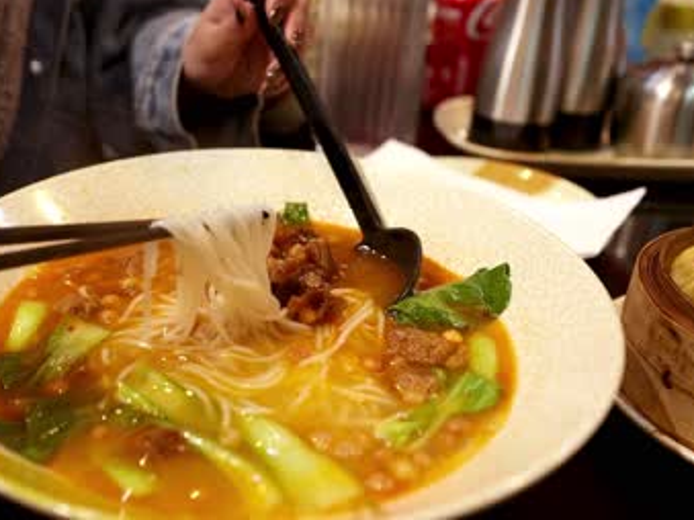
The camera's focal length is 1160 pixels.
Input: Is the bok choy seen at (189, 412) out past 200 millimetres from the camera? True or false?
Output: True
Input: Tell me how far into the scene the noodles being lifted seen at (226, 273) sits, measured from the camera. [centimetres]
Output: Approx. 41.2 centimetres
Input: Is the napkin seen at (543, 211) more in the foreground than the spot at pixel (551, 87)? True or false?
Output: True
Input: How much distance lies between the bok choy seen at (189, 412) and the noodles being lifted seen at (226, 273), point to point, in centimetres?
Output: Approx. 6.3 centimetres
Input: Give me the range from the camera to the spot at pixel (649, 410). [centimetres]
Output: Approx. 37.4 centimetres
